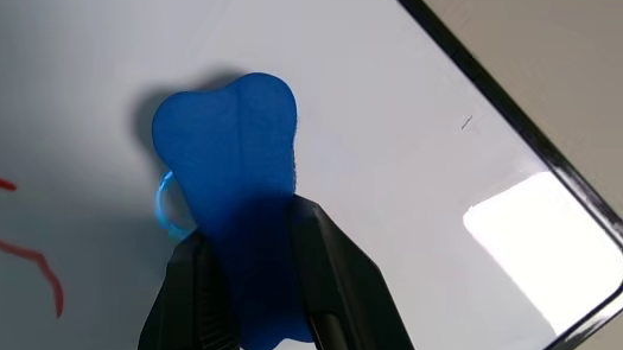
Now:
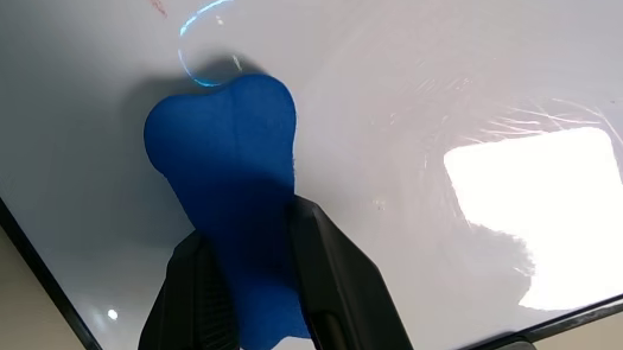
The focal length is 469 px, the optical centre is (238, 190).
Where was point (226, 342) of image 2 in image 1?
on the gripper
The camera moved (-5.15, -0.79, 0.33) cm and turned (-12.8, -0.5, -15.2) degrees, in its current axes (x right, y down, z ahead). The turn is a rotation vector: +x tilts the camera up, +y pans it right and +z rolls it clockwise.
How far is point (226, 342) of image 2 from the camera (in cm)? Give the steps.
Same point in image 1: it moves with the camera, so can't triangulate
Estimated depth ≈ 11.5 cm
